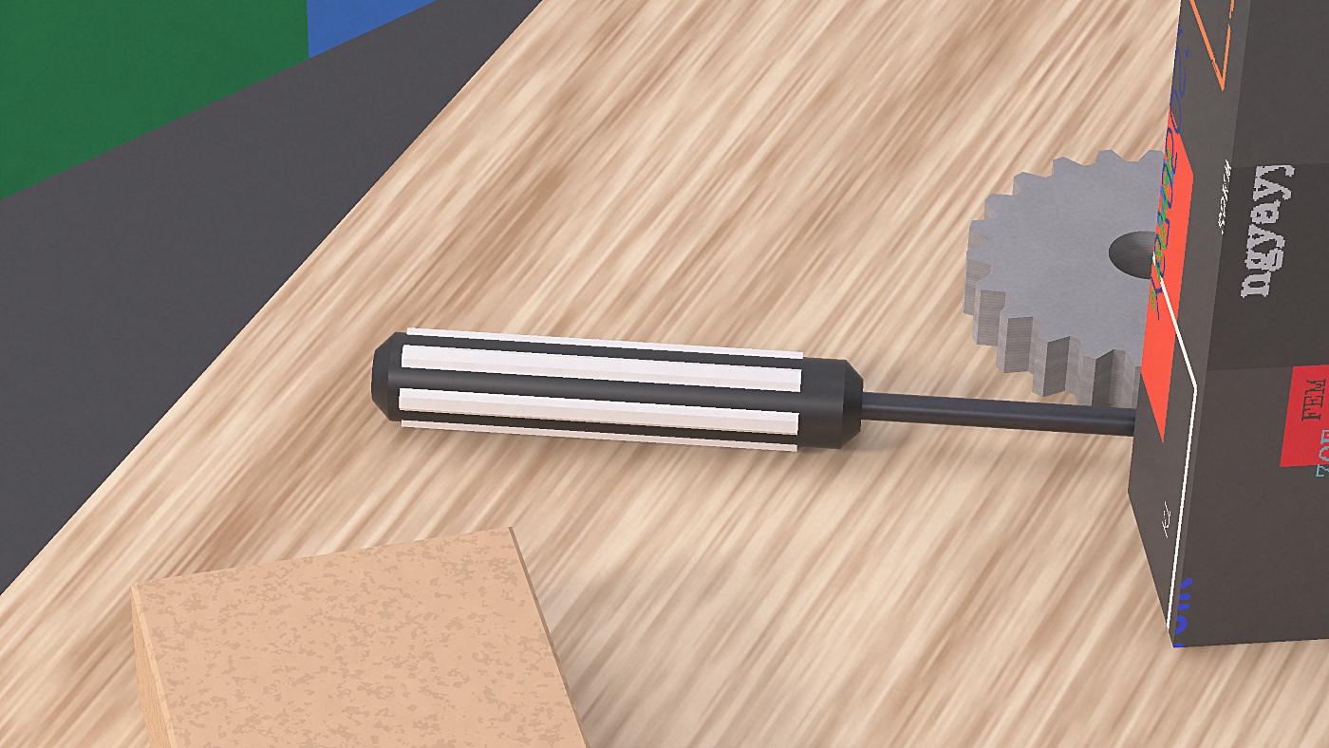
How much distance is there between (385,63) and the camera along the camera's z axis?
82.7cm

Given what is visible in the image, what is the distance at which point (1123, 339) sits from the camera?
0.75 m

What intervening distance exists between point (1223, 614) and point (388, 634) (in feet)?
0.43

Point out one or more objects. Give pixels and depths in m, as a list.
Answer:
- screwdriver [670, 393]: 0.733 m

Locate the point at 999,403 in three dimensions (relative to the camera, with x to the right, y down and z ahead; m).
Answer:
(0.054, 0.005, 0.736)

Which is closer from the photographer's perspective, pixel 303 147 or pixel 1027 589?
pixel 1027 589

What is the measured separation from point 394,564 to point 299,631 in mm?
20

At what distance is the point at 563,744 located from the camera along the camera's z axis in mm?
652

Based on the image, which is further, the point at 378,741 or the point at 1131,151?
the point at 1131,151

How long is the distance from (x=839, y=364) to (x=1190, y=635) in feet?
0.24

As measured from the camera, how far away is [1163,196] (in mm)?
695

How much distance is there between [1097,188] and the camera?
2.562 ft

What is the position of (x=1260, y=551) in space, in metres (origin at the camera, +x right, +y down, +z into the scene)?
(0.090, 0.027, 0.695)

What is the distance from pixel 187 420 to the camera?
0.74 meters

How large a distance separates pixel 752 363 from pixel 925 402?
28mm

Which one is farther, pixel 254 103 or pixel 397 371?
pixel 254 103

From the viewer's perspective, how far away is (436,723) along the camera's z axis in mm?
655

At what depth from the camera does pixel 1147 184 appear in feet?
2.57
